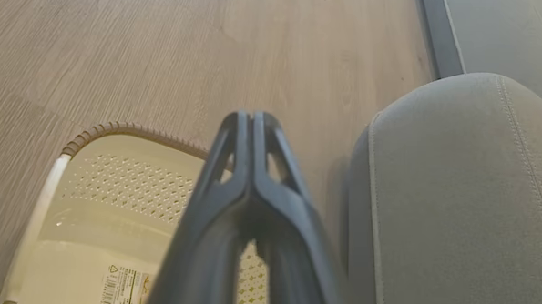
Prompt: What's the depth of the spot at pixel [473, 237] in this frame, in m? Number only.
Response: 0.55

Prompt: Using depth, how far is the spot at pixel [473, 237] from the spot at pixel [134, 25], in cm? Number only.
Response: 54

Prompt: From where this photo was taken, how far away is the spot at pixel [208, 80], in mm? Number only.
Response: 717

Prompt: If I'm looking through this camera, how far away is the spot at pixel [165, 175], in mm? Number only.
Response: 471

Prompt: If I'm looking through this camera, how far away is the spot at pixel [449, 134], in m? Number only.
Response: 0.63

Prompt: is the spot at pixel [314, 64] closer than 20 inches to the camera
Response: No.

